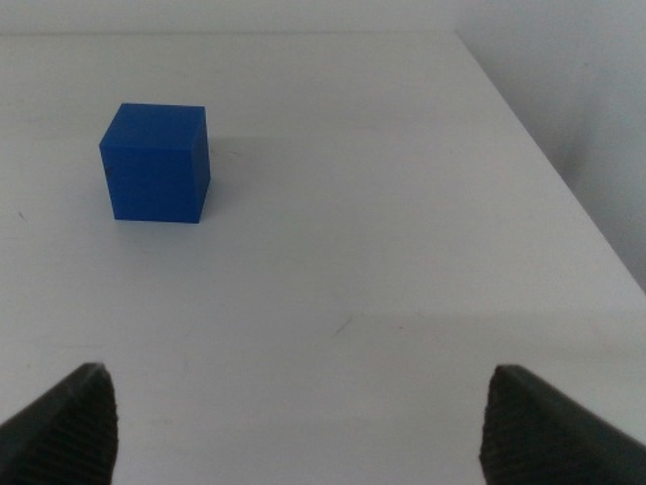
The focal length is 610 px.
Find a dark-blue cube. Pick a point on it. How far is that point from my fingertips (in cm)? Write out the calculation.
Where the fingertips would meet: pixel (299, 409), depth ≈ 11.9 cm
Dark-blue cube: pixel (155, 139), depth ≈ 33.9 cm
Forward = object depth − fingertip depth = 33.9 − 11.9 = 22.0 cm
Right of the fingertips ≈ -6.6 cm
Down from the fingertips ≈ -9.1 cm
Straight-line distance = √(forward² + right² + down²) = √(22.0² + (-6.6)² + (-9.1)²) = 24.7 cm
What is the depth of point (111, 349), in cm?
29.0
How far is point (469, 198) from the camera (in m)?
0.384
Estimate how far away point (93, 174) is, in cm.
41.0
